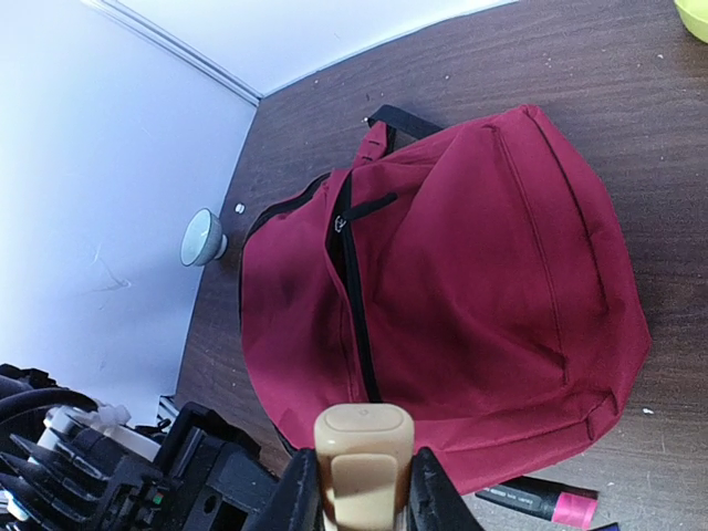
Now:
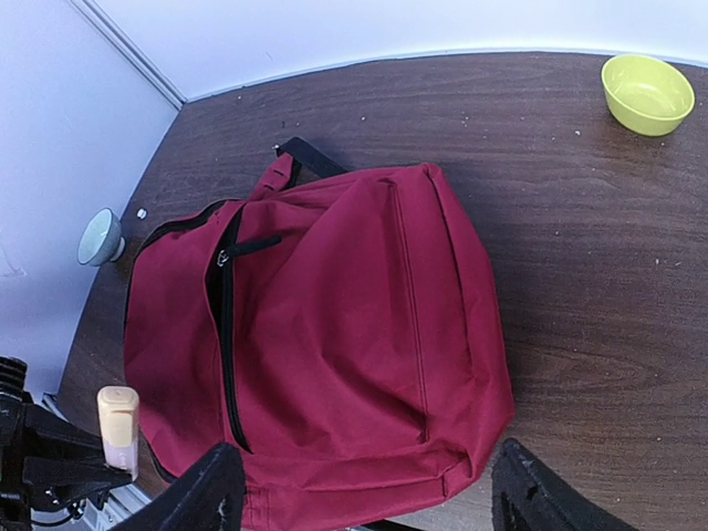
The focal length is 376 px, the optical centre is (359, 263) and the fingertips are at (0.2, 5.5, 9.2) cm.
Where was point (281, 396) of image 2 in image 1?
[415, 355]
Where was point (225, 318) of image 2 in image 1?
[351, 281]
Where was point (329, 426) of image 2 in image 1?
[466, 380]
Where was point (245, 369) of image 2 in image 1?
[376, 331]
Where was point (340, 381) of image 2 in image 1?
[475, 331]
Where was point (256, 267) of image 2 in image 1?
[374, 228]
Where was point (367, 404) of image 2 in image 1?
[505, 352]
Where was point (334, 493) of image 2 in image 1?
[476, 451]
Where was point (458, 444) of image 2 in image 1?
[600, 382]
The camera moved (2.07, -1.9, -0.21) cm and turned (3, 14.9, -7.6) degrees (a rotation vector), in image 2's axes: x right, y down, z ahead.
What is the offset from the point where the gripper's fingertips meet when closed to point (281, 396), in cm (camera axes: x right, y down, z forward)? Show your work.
Same point in image 1: (415, 355)
Lens distortion: too large to triangulate
Depth ≈ 26.6 cm
Right of the camera ≈ -5.9 cm
Down from the camera ≈ 10.0 cm
Offset = (right, down, depth) − fingertips = (-5.9, 10.0, 26.6) − (0.2, 5.5, 9.2) = (-6.1, 4.5, 17.4) cm
Between the fingers? no
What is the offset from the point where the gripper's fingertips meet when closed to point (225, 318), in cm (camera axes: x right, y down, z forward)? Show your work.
Same point in image 1: (351, 281)
Lens distortion: too large to triangulate
Depth ≈ 26.5 cm
Right of the camera ≈ -10.0 cm
Down from the camera ≈ 4.1 cm
Offset = (right, down, depth) − fingertips = (-10.0, 4.1, 26.5) − (0.2, 5.5, 9.2) = (-10.2, -1.4, 17.3) cm
Between the fingers? no
